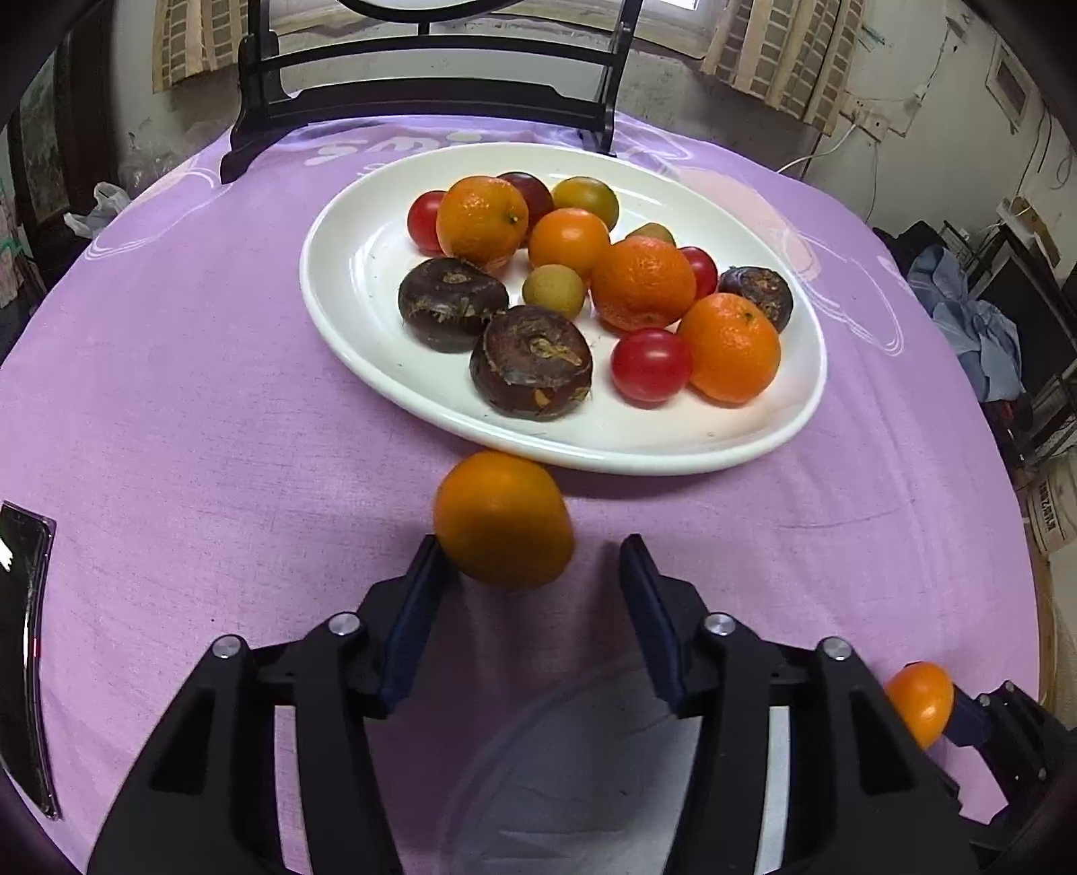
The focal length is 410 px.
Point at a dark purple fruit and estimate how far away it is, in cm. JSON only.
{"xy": [529, 359], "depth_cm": 13.1}
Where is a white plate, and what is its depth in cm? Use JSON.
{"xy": [357, 256], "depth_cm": 17.2}
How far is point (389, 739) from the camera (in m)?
0.09
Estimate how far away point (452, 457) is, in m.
0.14
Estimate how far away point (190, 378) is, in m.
0.14
